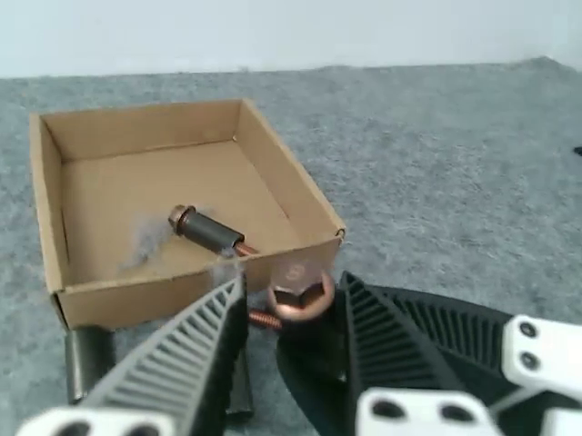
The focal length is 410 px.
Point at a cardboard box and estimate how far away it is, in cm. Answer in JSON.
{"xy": [112, 167], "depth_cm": 33.4}
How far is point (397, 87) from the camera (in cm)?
50.0
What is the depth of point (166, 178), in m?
0.33
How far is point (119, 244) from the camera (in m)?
0.28
